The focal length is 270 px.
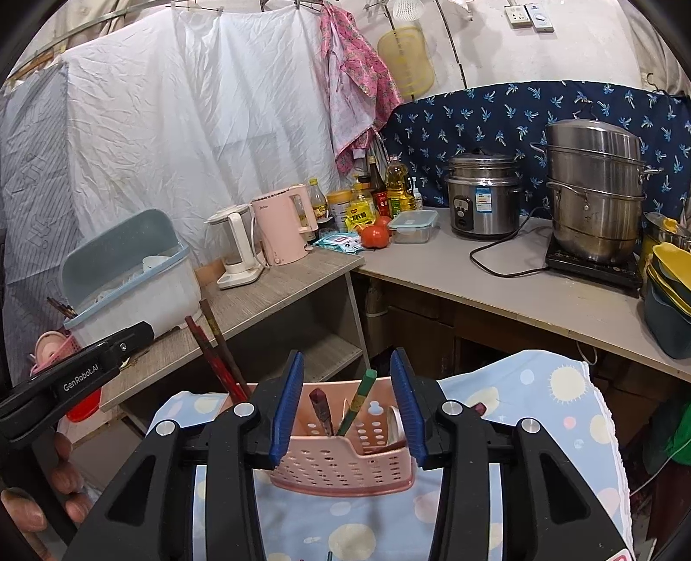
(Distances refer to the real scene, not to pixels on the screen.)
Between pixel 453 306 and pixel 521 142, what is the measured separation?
66.9 cm

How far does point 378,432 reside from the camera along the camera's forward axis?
270mm

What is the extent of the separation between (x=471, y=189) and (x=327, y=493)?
79.5cm

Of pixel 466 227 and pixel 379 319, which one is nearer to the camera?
pixel 466 227

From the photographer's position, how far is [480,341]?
0.651m

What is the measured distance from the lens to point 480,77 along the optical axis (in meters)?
0.771

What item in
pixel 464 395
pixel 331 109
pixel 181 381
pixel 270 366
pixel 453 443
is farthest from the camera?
pixel 331 109

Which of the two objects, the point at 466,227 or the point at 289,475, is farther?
the point at 466,227

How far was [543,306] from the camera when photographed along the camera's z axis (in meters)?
0.434

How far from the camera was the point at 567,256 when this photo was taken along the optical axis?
0.492 metres

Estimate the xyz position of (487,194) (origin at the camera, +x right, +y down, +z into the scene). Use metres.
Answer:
(0.409, -0.252, 0.681)

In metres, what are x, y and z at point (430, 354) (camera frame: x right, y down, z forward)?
(0.299, 0.258, 0.896)

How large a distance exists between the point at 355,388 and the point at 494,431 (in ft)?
0.614

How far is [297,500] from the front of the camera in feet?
0.818

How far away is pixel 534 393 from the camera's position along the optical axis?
0.282m

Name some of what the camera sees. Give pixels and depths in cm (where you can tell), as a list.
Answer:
- dark red chopstick (321,406)
- basket (341,465): 21.2 cm
- green chopstick (361,397)

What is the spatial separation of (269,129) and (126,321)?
82.2 cm

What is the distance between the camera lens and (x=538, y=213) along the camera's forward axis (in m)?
0.843
